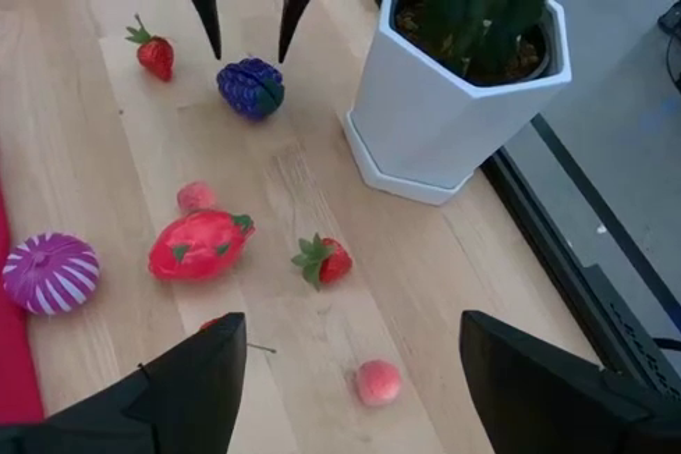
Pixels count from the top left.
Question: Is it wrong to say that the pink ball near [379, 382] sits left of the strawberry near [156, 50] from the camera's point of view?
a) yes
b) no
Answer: a

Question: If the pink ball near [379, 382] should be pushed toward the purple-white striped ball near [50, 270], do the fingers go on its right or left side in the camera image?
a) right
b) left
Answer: a

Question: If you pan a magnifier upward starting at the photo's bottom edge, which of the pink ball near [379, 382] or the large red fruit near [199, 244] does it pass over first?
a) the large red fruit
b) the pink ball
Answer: b

